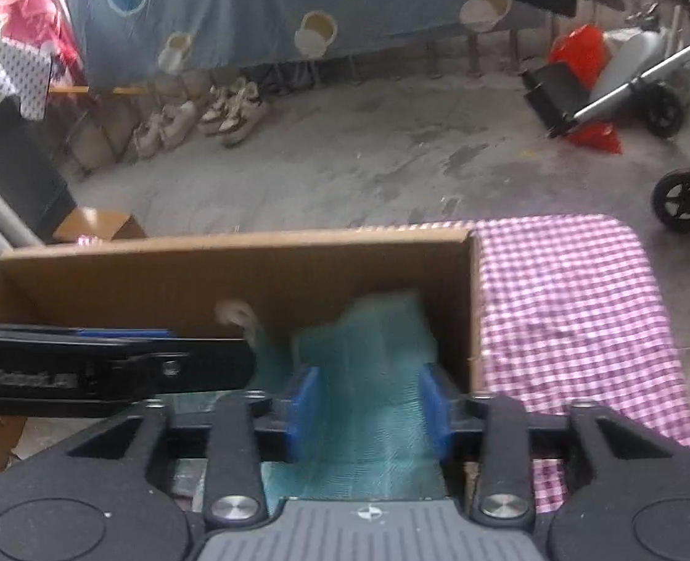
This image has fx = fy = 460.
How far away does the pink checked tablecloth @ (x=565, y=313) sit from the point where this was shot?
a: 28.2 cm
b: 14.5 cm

a: 28.2 cm

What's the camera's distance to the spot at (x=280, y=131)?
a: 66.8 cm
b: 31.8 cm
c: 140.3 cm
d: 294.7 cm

c: 140.3 cm

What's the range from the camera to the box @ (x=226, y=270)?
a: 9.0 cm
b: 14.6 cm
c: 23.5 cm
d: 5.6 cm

c: 23.5 cm

